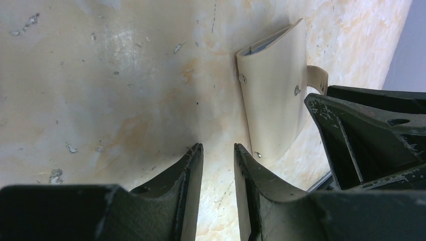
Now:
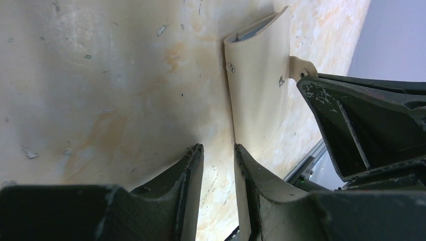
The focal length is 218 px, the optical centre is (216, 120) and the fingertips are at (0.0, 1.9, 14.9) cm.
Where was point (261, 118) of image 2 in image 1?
[276, 127]
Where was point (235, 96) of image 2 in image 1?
[249, 105]
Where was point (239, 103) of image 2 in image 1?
[253, 112]
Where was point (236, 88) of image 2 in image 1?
[249, 97]
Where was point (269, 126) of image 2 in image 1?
[284, 134]
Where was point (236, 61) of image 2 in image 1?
[248, 72]
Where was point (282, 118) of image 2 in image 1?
[301, 126]
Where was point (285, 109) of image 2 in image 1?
[304, 117]
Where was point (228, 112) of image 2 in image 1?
[243, 120]
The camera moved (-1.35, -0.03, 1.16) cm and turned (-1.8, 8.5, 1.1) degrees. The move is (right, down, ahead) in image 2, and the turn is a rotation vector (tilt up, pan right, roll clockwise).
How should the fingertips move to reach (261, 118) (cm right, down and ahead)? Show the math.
In image 1: (276, 127)
Lens distortion: small
Corrected for the turn = (276, 127) rotated by (1.8, -8.5, -1.1) degrees = (242, 119)
Shift in x = 242 - 261 = -19 px
Pixels from centre = 242 - 216 = 26 px
Depth = (focal length · move right - pixels from centre · move ahead) / shift = (218 · (-1.35) - 26 · 1.16) / (-19) = (-294.3 - 30.16) / (-19) = -324.46 / (-19) = 17.1 cm
Right of the camera = (x - centre x) · depth / focal length = (261 - 216) · 17.1 / 218 = 3.5 cm
Down from the camera = (y - centre y) · depth / focal length = (118 - 120) · 17.1 / 218 = -0.2 cm
Offset = (right, down, depth) - fingertips = (3.5, -0.2, 17.1) - (0.0, 1.9, 14.9) = (3.5, -2.1, 2.2) cm
Between the fingers? no
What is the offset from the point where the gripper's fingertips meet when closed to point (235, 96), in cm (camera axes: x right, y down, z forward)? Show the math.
In image 1: (249, 105)
Lens distortion: small
Corrected for the turn = (249, 105) rotated by (1.8, -8.5, -1.1) degrees = (216, 98)
Shift in x = 216 - 235 = -19 px
Pixels from centre = 216 - 216 = 0 px
Depth = (focal length · move right - pixels from centre · move ahead) / shift = (218 · (-1.35) - 0 · 1.16) / (-19) = (-294.3 - 0) / (-19) = -294.3 / (-19) = 15.5 cm
Right of the camera = (x - centre x) · depth / focal length = (235 - 216) · 15.5 / 218 = 1.4 cm
Down from the camera = (y - centre y) · depth / focal length = (96 - 120) · 15.5 / 218 = -1.7 cm
Offset = (right, down, depth) - fingertips = (1.4, -1.7, 15.5) - (0.0, 1.9, 14.9) = (1.4, -3.6, 0.6) cm
Between the fingers? no
